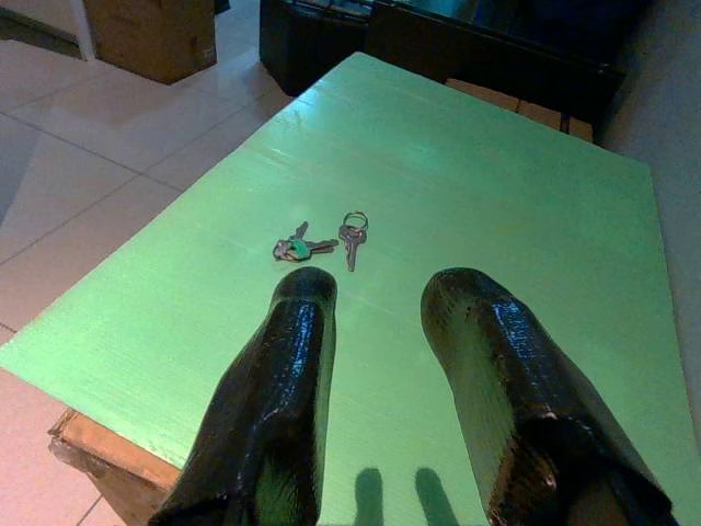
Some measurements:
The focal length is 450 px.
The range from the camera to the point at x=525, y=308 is 3 inches.
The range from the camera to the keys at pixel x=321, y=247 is 14 inches.
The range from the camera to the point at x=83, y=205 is 40 inches.
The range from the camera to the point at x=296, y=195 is 16 inches.
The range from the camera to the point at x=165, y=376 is 11 inches.
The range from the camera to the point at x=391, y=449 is 10 inches.
